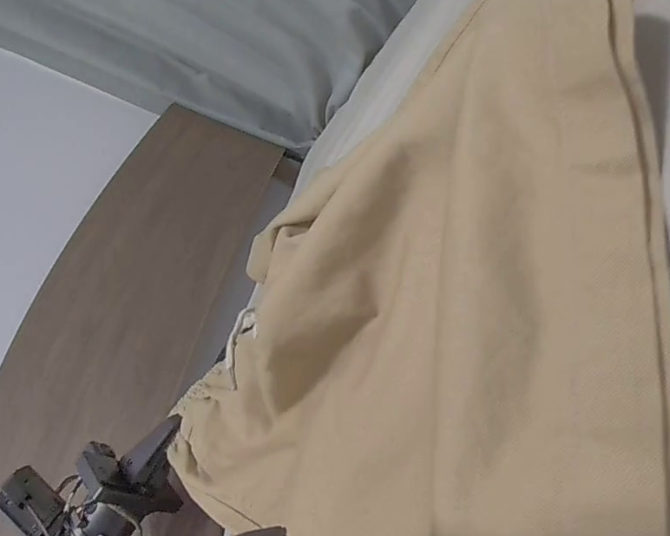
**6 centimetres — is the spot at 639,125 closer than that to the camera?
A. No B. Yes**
A.

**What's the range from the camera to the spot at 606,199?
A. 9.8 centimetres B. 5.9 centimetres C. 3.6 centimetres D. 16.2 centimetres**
A.

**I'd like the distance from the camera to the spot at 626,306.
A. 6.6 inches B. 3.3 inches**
B.

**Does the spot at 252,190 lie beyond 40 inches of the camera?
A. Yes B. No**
A.

